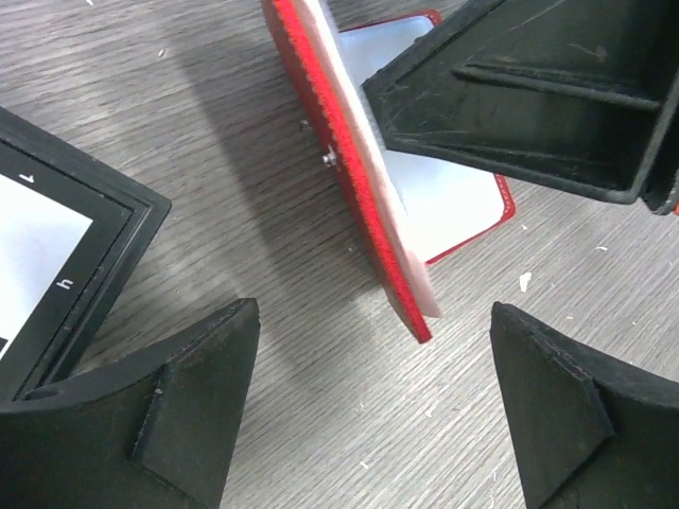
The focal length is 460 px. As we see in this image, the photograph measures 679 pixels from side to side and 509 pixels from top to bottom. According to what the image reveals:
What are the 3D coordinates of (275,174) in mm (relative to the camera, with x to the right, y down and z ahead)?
(-24, -30, 175)

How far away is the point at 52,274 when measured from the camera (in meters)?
0.127

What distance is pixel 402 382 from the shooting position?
0.621ft

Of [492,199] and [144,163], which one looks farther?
[492,199]

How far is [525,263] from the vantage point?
0.734ft

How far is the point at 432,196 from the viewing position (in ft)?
0.597

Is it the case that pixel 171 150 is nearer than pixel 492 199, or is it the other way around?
pixel 171 150

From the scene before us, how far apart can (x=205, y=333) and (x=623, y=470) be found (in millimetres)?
91

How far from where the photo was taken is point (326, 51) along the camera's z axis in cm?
10.9

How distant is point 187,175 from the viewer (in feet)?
0.533

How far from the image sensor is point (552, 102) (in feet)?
0.368

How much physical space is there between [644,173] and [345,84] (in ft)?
0.246

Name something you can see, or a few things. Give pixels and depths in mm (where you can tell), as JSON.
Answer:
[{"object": "chessboard", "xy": [6, 244], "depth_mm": 124}, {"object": "card holder", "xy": [357, 180]}]

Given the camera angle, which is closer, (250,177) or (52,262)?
(52,262)

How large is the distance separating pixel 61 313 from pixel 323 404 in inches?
3.63

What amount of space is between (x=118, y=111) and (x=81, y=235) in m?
0.049

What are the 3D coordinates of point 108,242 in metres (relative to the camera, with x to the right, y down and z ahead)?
(-0.063, -0.003, 0.133)

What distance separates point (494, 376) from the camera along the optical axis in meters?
0.209
